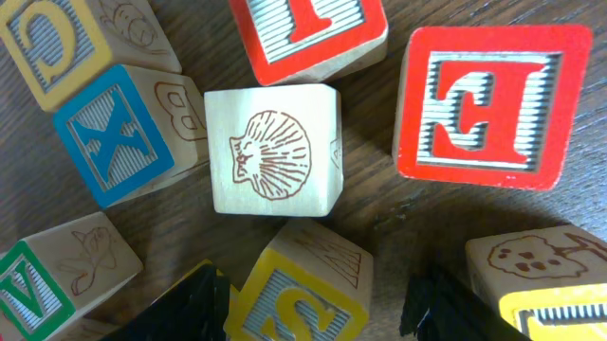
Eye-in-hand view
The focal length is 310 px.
[request] Depth check: is pixel [101, 115] in front of pixel [17, 225] from the camera's point of view? (yes/no)
[reply] yes
[request] Tell me the distance between the camera and pixel [308, 31]. Measure in cm.
[reply] 6.6 centimeters
[request] Is it more than 3.2 centimeters from the camera to pixel [302, 15]? (yes/no)
[reply] yes
[request] Find the depth of pixel [122, 225]. Measure in cm.
[reply] 12.6 centimeters
[request] What's the distance to pixel [138, 182] from the camera position, in cm?
[reply] 8.4 centimeters
[request] Distance, pixel [302, 15] to pixel [308, 31], in cm?
[reply] 0.4 centimeters
[request] Would pixel [36, 92] be more than 18 centimeters from the camera in this shot? (yes/no)
[reply] no
